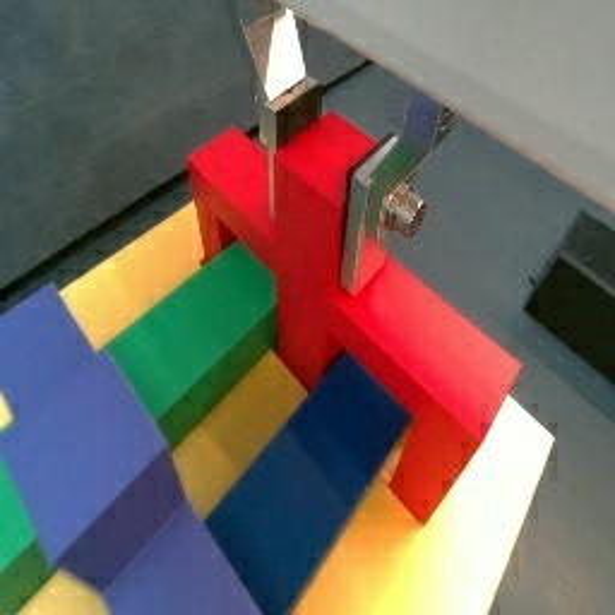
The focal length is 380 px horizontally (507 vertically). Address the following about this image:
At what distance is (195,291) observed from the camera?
180mm

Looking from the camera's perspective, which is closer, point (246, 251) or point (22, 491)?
point (22, 491)

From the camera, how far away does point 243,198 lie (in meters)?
0.171

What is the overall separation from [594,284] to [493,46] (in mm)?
271

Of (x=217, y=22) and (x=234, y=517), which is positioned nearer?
(x=234, y=517)

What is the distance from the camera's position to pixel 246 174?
0.588ft

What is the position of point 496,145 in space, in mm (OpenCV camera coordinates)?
(225, -142, 429)

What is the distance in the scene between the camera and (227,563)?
0.374 feet

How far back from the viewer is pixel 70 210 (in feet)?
0.919

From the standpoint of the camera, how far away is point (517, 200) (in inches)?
15.11

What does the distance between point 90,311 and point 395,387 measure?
162mm

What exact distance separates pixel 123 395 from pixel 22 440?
0.079ft

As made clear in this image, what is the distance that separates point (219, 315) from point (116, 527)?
3.51 inches

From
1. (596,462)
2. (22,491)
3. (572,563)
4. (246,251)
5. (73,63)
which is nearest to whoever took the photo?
(22,491)

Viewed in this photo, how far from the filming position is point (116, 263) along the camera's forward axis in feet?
0.716

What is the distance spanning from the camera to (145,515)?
4.15 inches

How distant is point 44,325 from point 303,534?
11.6 cm

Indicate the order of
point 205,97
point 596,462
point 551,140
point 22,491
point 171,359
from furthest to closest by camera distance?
point 205,97
point 596,462
point 171,359
point 22,491
point 551,140

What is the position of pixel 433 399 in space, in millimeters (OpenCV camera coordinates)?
(44, 22, 125)

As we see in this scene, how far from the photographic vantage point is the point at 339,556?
0.159m

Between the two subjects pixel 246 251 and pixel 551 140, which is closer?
pixel 551 140

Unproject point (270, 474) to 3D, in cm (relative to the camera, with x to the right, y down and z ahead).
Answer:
(-1.1, 4.6, 14.1)

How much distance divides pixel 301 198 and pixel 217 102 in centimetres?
25.9
